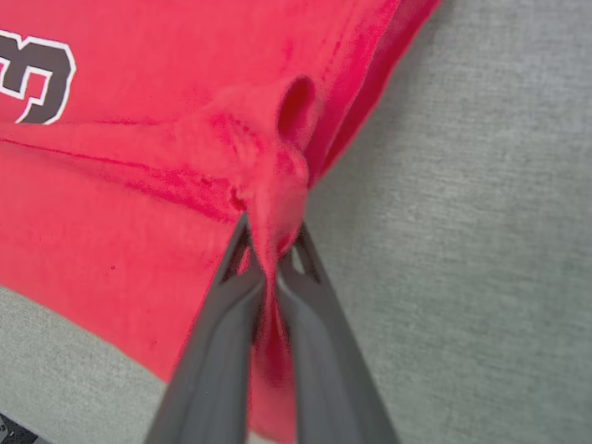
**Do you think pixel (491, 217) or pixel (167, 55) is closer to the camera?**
pixel (491, 217)

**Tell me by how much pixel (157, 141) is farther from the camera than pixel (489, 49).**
2.3 centimetres

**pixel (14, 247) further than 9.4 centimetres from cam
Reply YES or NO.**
YES

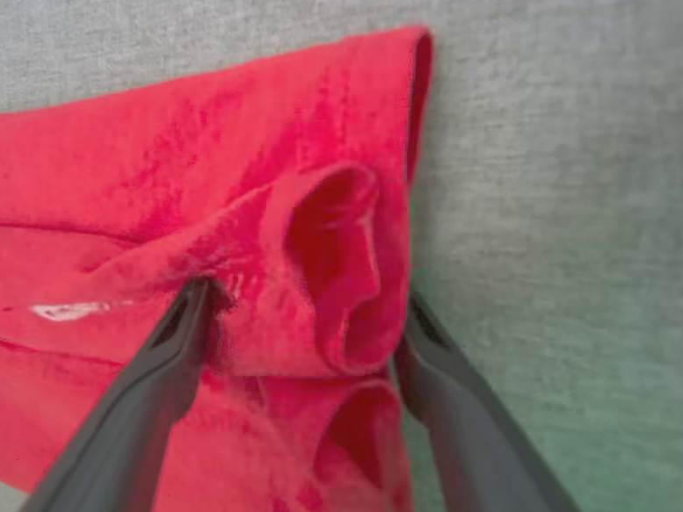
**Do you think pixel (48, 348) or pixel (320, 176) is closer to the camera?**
pixel (320, 176)

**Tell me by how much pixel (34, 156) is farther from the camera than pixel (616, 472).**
3.1 centimetres

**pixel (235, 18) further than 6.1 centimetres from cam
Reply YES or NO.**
YES

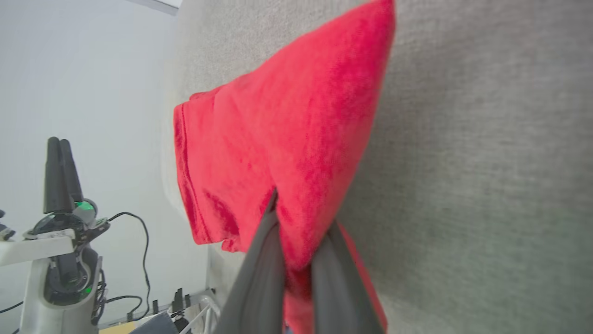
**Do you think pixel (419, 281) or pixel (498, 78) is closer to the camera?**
pixel (498, 78)

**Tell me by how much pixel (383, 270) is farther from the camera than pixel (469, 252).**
3.1 centimetres

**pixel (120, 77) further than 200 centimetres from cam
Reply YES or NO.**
NO

